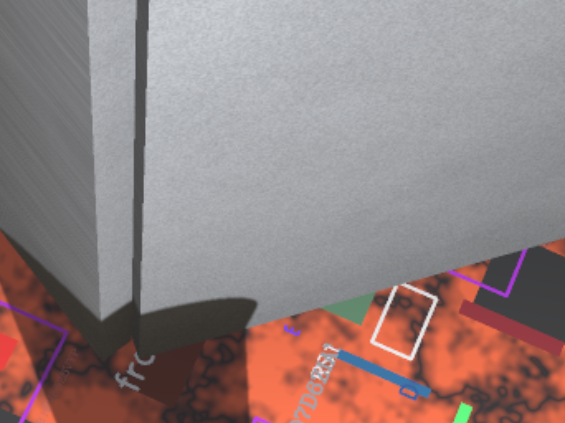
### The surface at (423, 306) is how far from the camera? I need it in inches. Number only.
26.3

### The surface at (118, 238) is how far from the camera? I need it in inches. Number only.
21.0

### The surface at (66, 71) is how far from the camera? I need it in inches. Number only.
16.9

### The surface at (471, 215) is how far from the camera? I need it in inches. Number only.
24.2

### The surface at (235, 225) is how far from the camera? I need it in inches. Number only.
21.4

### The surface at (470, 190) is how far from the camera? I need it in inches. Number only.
23.2

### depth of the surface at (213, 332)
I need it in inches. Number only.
25.6

